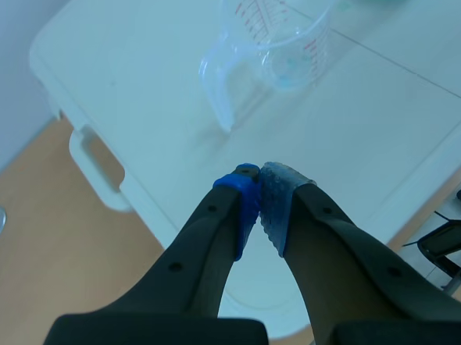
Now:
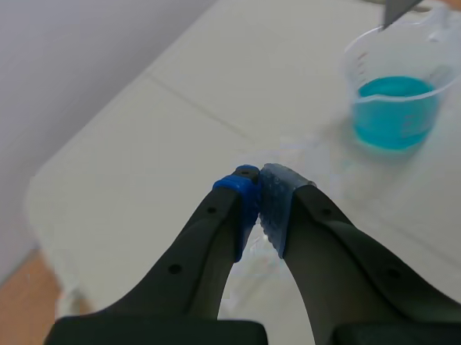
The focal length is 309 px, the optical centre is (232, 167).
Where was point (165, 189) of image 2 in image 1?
[155, 51]
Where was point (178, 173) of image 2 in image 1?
[168, 36]
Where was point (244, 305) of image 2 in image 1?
[231, 141]
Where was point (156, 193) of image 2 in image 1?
[147, 56]
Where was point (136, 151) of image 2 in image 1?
[125, 19]
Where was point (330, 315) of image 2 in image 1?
on the gripper
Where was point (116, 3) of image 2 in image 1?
out of view
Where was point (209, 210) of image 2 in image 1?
on the gripper
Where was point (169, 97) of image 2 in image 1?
out of view
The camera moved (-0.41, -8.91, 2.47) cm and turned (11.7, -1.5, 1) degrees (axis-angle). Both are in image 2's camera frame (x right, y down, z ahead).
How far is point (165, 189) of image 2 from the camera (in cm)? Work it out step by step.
In image 1: (155, 51)
Lens distortion: small
Without the rotation = (155, 51) rotated by (-11.7, 1.5, -1) degrees = (166, 120)
Parallax in y = 120 − 189 = -69 px
Pixels from centre = 120 − 167 = -47 px
Depth = (focal length × move down − pixels from centre × move ahead) ÷ parallax = (309 × (-8.91) − (-47) × 2.47) ÷ (-69) = (-2753.19 − (-116.09)) ÷ (-69) = -2637.1 ÷ (-69) = 38.2 cm
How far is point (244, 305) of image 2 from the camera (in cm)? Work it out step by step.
In image 1: (231, 141)
Lens distortion: small
Without the rotation = (231, 141) rotated by (-11.7, 1.5, -1) degrees = (239, 204)
Parallax in y = 204 − 305 = -101 px
Pixels from centre = 204 − 167 = 37 px
Depth = (focal length × move down − pixels from centre × move ahead) ÷ parallax = (309 × (-8.91) − 37 × 2.47) ÷ (-101) = (-2753.19 − 91.39) ÷ (-101) = -2844.58 ÷ (-101) = 28.2 cm
